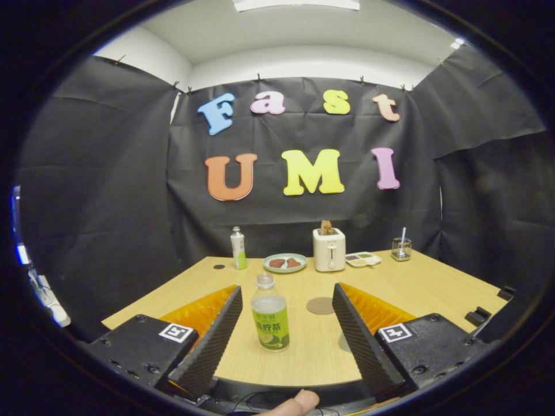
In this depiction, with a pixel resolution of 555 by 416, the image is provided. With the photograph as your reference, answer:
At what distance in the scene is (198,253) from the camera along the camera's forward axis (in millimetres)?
1019

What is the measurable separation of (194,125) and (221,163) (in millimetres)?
409

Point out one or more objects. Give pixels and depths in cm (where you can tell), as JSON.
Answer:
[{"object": "small divided tray", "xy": [363, 259], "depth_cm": 74.6}, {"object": "round brown coaster", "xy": [319, 305], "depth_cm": 42.0}, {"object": "light wooden table", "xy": [436, 288], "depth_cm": 35.7}, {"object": "green label", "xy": [238, 249], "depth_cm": 77.9}, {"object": "person", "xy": [294, 403]}]

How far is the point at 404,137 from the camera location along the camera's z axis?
955 mm

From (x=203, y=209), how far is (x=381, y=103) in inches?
57.73

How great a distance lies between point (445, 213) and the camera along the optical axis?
2.868 ft

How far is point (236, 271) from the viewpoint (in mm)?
743

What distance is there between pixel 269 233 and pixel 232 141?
0.666 m

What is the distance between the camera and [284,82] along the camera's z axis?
101.8 cm

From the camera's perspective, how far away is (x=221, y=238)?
1.012m

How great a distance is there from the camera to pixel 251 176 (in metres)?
1.035

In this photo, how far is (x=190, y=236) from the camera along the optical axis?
101.6 centimetres

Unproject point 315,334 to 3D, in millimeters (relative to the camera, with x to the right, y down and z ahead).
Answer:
(75, 306, 296)

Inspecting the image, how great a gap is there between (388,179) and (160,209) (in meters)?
1.361

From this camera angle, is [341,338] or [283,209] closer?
[341,338]

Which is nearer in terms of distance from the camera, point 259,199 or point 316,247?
point 316,247

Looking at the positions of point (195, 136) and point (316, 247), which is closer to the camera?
point (316, 247)

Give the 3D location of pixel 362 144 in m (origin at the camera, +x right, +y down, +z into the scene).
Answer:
(0.517, -0.452, 0.999)
